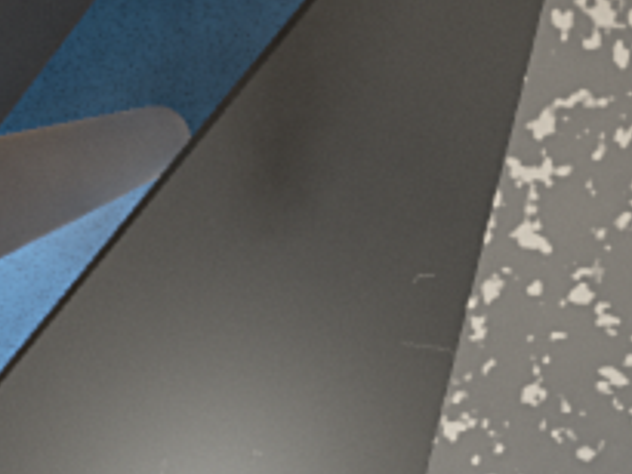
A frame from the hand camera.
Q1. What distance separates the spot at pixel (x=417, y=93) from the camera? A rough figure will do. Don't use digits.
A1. Fifteen centimetres

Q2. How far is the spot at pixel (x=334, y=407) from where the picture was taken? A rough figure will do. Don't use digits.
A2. Seventeen centimetres

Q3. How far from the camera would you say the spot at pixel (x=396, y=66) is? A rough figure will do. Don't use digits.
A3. Fifteen centimetres

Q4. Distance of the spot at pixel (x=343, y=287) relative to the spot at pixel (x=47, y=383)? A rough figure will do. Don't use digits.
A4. Seven centimetres

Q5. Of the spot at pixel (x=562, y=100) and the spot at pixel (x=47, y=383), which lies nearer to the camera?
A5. The spot at pixel (x=562, y=100)

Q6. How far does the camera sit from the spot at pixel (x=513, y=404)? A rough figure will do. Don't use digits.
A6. Sixteen centimetres

